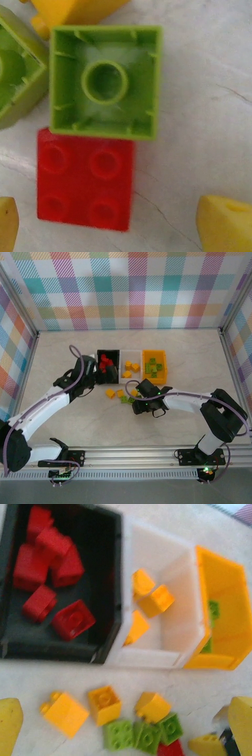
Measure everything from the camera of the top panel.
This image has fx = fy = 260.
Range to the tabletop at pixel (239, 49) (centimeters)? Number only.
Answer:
8.8
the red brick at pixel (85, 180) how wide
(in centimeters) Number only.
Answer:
3.1
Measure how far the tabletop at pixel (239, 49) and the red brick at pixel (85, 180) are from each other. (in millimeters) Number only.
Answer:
67
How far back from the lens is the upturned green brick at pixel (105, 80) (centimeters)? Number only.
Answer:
8.3
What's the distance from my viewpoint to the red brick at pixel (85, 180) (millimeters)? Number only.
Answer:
82
